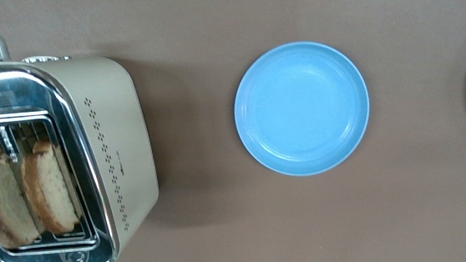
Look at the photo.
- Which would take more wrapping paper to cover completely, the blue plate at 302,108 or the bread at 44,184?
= the blue plate
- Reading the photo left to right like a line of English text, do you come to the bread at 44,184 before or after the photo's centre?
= before
